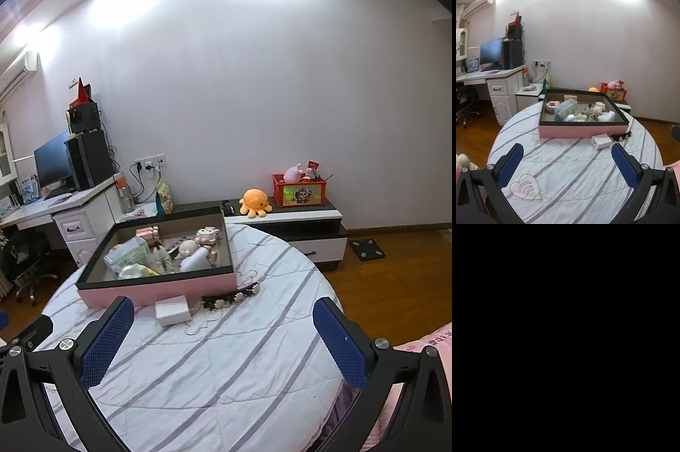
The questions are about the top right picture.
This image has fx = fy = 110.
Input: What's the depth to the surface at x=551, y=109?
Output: 0.392m
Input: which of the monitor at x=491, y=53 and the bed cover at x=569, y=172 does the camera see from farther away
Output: the monitor
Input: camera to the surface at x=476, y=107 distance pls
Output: 1.453m
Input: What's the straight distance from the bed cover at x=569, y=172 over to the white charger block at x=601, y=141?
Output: 0.124m
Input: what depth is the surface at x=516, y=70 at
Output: 1.086m
